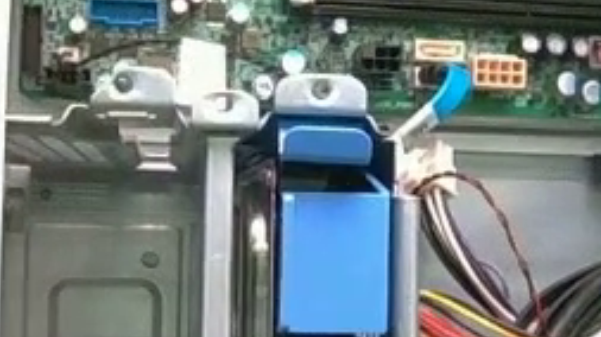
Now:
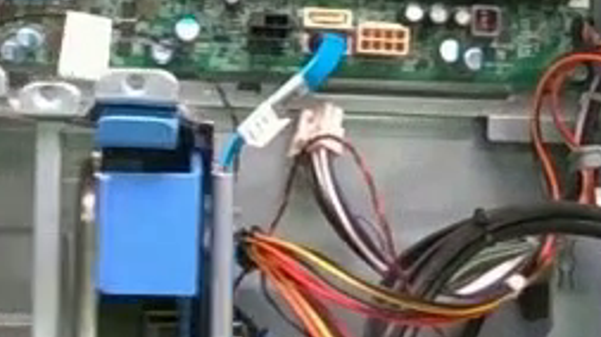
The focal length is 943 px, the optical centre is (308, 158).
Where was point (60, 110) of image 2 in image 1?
[240, 120]
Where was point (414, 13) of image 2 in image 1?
[531, 44]
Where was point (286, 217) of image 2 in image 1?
hidden
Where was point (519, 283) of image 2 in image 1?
out of view
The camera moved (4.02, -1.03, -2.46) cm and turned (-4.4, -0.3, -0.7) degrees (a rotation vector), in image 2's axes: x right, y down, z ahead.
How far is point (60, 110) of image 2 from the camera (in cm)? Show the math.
Match in image 1: (240, 120)
Lens distortion: small
With the camera's turn undone = (240, 120) rotated by (4.4, 0.3, 0.7) degrees = (245, 46)
Shift in x = 245 − 60 = 185 px
Pixels from centre = 245 − 308 = -63 px
Depth = (focal length × move right − pixels from centre × move ahead) ÷ shift = (943 × 4.02 − (-63) × (-2.46)) ÷ 185 = (3790.86 − 154.98) ÷ 185 = 3635.88 ÷ 185 = 19.7 cm
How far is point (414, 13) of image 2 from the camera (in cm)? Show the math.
Match in image 1: (531, 44)
Lens distortion: small
With the camera's turn undone = (531, 44) rotated by (4.4, 0.3, 0.7) degrees = (541, -28)
Shift in x = 541 − 414 = 127 px
Pixels from centre = 541 − 308 = 233 px
Depth = (focal length × move right − pixels from centre × move ahead) ÷ shift = (943 × 4.02 − 233 × (-2.46)) ÷ 127 = (3790.86 − (-573.18)) ÷ 127 = 4364.04 ÷ 127 = 34.4 cm
